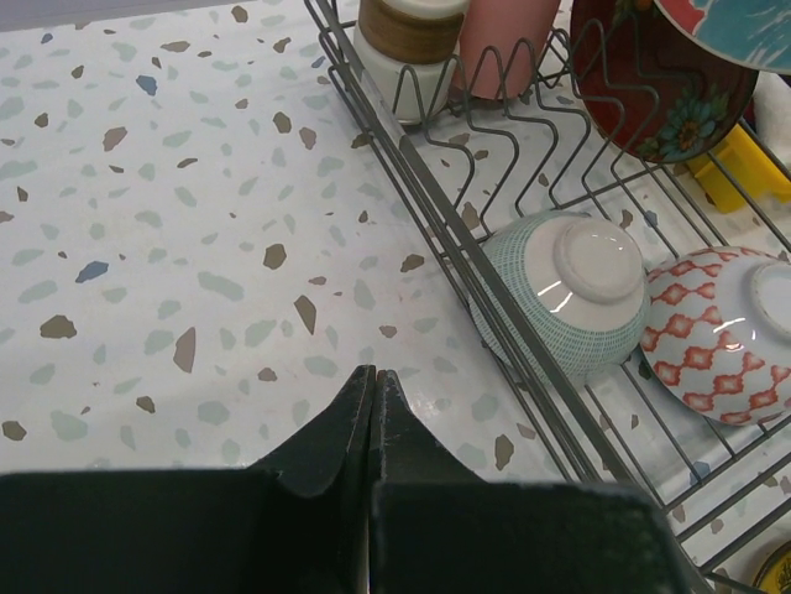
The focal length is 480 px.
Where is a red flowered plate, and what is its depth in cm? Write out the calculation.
Location: (682, 95)
Endpoints: (571, 30), (725, 134)
Apparent span = √((725 - 571)² + (134 - 30)²) = 186 px
Actual span ≈ 13.0 cm
Depth = focal length × actual span / apparent span = 480 × 13.0 / 186 = 33.5 cm
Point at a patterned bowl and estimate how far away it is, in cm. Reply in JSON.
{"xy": [714, 343], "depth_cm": 26.5}
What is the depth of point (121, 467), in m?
0.255
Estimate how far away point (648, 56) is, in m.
0.320
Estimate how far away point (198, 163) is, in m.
0.335
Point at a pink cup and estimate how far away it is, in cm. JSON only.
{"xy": [496, 24], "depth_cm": 31.6}
